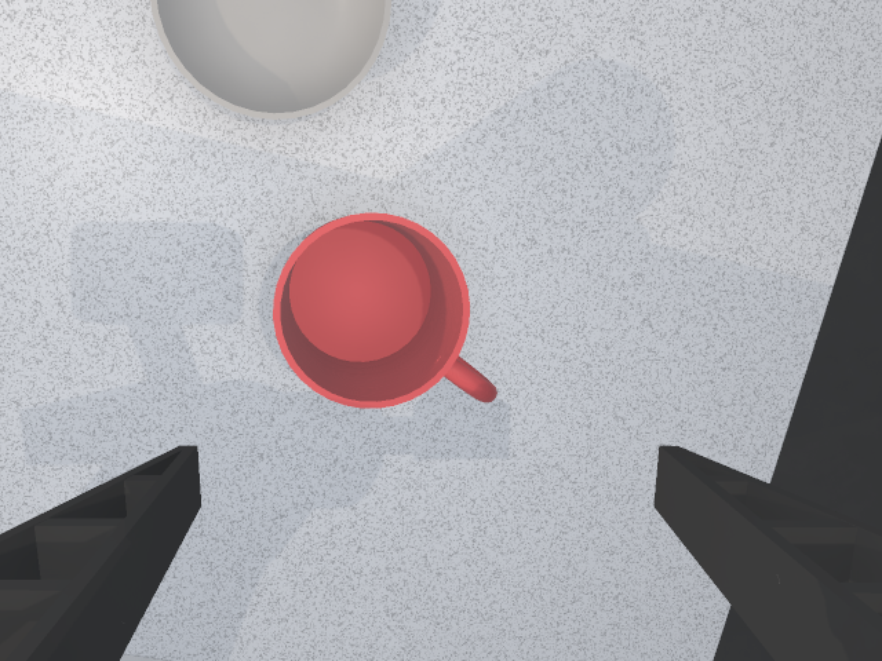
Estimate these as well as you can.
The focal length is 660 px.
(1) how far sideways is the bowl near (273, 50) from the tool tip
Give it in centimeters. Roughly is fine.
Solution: left by 7 cm
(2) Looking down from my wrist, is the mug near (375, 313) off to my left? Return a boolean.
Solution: true
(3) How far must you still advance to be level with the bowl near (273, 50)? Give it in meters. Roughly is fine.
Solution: about 0.22 m
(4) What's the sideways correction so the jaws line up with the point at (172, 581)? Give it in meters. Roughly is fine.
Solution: left by 0.13 m
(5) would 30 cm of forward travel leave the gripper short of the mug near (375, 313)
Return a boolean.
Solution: false
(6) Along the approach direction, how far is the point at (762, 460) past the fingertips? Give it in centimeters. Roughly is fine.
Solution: about 23 cm
